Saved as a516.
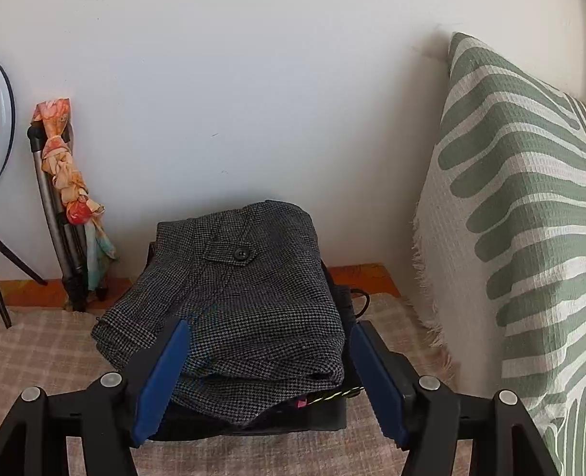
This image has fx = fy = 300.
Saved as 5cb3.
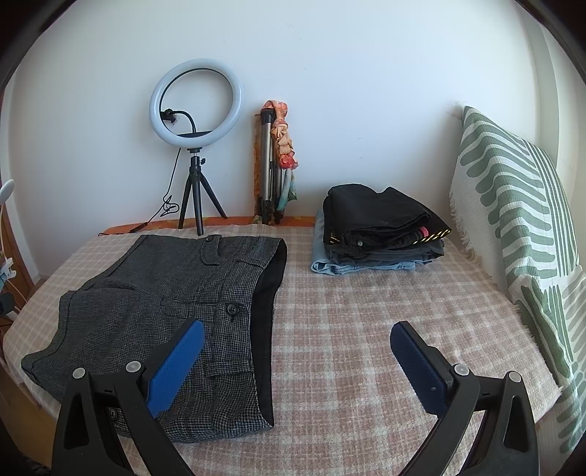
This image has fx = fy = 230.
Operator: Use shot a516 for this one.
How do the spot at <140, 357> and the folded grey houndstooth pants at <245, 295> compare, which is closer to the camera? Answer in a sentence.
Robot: Comparing the spot at <140, 357> with the folded grey houndstooth pants at <245, 295>, the nearer to the camera is the spot at <140, 357>.
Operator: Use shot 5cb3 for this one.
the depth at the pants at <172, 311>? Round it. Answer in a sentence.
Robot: Relative to the camera, the pants at <172, 311> sits at a depth of 0.28 m.
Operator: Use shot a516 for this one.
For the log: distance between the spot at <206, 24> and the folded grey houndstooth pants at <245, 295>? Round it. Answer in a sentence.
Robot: The vector from the spot at <206, 24> to the folded grey houndstooth pants at <245, 295> has a length of 0.33 m.
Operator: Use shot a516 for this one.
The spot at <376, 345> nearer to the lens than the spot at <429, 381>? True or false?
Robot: false
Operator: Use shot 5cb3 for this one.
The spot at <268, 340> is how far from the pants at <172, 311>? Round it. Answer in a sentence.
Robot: The 3D distance between the pants at <172, 311> and the spot at <268, 340> comes to 0.14 m.
